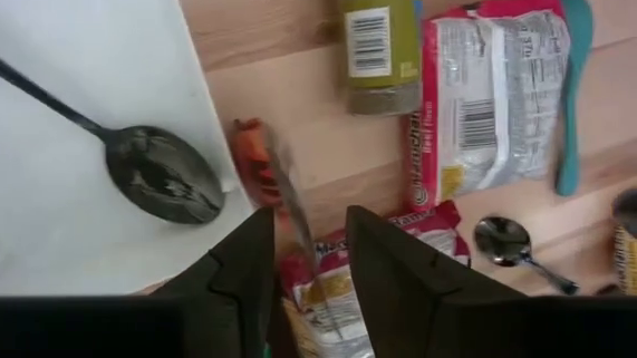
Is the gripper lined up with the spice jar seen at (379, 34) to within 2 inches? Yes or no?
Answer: No
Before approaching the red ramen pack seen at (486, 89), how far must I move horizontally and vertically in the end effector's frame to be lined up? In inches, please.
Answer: The gripper should go 4 inches to the right and 1 inch up.
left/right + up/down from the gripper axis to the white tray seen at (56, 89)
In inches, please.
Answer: The sideways and vertical offset from the gripper's axis to the white tray seen at (56, 89) is 5 inches to the left and 1 inch up.
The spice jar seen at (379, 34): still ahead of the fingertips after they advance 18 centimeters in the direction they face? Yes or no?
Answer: No
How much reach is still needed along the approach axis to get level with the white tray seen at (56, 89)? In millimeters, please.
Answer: About 84 millimeters, forward only.
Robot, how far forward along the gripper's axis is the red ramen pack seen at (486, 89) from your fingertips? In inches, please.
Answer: Something like 5 inches.
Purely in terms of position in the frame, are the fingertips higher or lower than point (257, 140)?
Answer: The fingertips are lower in the frame.
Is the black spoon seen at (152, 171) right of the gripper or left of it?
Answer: I'm going with left.
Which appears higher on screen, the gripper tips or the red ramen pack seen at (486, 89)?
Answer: The red ramen pack seen at (486, 89) is higher in the 2D image.
